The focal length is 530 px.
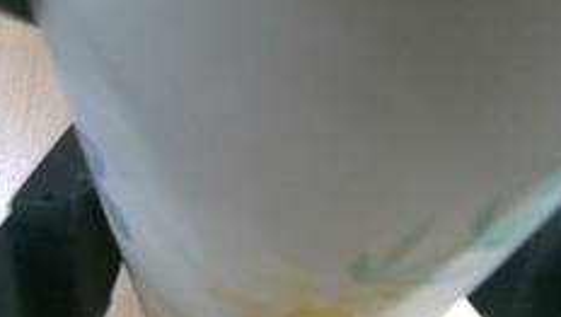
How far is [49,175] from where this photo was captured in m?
0.074

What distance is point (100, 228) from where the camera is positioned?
0.076m

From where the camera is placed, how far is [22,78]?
184 mm

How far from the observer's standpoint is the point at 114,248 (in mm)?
81

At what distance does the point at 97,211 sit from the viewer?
7.5 centimetres

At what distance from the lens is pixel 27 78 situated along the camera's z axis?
184 mm

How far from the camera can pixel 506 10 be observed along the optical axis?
34 millimetres

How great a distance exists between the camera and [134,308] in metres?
0.153

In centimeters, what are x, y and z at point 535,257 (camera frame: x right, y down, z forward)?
(3.3, 1.3, 7.4)

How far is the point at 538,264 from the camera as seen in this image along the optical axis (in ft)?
0.244
